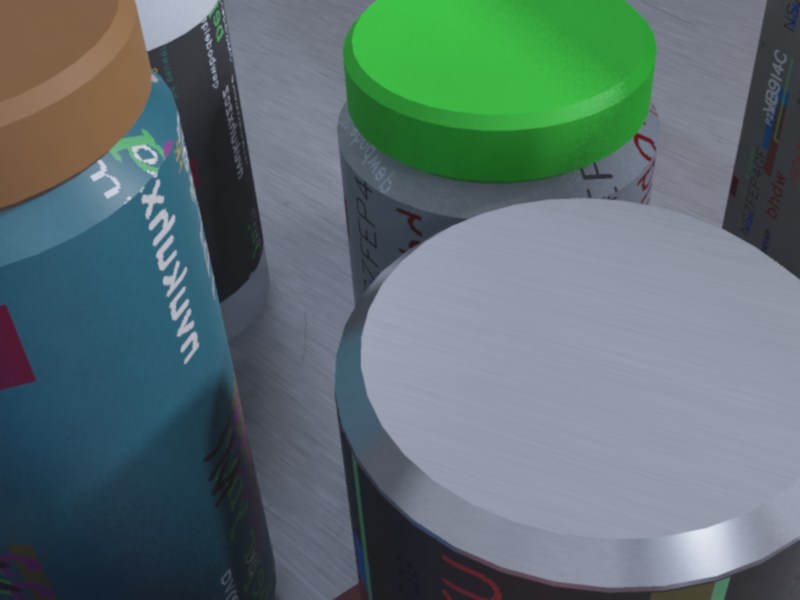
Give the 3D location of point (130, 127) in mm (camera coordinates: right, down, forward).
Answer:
(-38, -24, 152)

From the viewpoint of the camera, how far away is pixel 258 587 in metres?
0.230

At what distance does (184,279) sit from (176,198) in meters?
0.014

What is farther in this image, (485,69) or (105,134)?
(485,69)

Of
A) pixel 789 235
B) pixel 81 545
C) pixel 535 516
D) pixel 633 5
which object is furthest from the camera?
pixel 633 5

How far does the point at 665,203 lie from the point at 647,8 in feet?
0.428

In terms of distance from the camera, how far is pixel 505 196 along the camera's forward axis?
0.201 meters

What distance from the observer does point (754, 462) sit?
0.446 feet

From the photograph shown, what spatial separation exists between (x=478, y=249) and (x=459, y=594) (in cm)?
5.4

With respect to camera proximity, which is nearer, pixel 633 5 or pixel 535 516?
pixel 535 516

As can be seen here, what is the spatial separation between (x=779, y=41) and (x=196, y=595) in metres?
0.176

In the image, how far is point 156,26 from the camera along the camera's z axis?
0.807ft

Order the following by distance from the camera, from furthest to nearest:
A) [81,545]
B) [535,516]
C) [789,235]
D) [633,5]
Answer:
[633,5] → [789,235] → [81,545] → [535,516]

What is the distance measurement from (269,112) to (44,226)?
0.264 metres

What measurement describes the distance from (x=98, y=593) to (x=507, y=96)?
0.114 metres

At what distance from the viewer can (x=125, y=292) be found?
0.158m

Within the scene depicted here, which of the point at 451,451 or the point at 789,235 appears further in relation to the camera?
the point at 789,235

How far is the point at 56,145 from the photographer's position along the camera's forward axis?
141 mm

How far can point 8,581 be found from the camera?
0.188m

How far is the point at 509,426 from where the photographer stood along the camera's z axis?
0.142 meters

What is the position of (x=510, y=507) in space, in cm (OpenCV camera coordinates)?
(1.3, 2.5, 13.3)

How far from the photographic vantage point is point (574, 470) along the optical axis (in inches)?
5.37

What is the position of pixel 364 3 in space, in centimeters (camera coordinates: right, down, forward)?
(-1.5, -12.5, 46.1)
